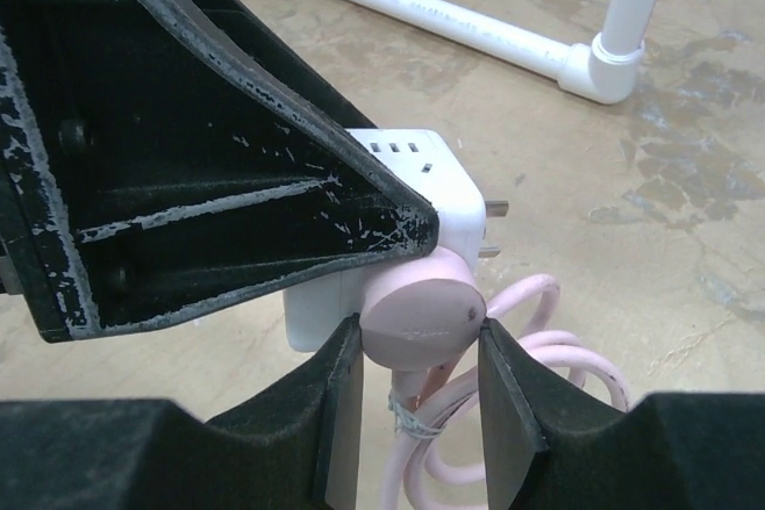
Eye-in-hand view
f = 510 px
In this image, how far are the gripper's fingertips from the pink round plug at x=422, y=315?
17 millimetres
